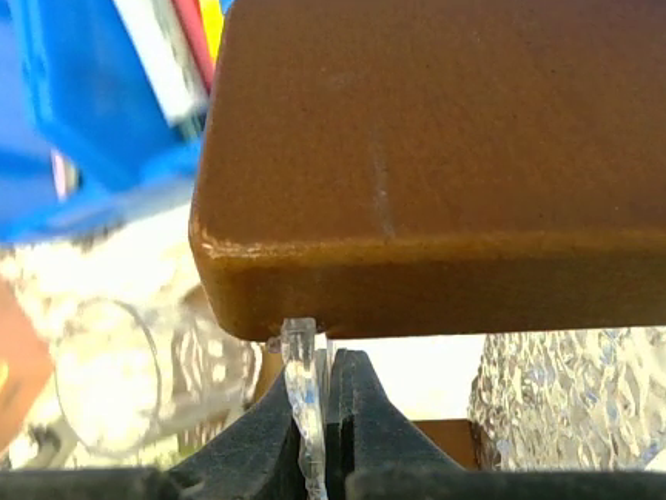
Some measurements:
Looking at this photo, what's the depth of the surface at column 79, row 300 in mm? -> 510 mm
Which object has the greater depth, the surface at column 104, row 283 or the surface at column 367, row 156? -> the surface at column 104, row 283
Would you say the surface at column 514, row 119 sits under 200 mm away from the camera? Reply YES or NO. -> YES
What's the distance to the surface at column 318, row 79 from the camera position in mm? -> 86 mm
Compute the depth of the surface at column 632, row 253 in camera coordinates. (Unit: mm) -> 69 mm
